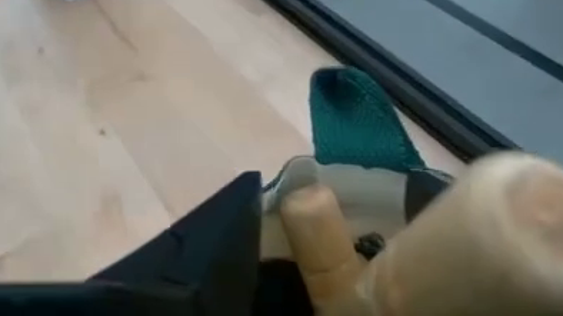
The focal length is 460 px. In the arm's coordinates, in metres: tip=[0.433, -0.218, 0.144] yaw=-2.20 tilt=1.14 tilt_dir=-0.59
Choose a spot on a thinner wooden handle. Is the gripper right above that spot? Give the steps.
Thinner wooden handle: at (312, 229)
Where the gripper would land: (331, 196)
Offset right in the picture ≈ -0.005 m
Offset up in the picture ≈ -0.009 m
Picture right, in the arm's axes = (cos(yaw), sin(yaw)) = (cos(-2.20), sin(-2.20)) = (-0.589, -0.808)
Picture up, in the arm's axes = (-sin(yaw), cos(yaw)) = (0.808, -0.589)
Move = offset right × picture right + offset up × picture up = -0.005 × (-0.589, -0.808) + (-0.009) × (0.808, -0.589) = (-0.004, 0.009) m
New position = tip + move = (0.433, -0.218) + (-0.004, 0.009) = (0.429, -0.209) m
Distance to move = √((-0.004)² + 0.009²) = 0.010 m
Lined up (within 0.02 m)? 0.010 < 0.02, so yes
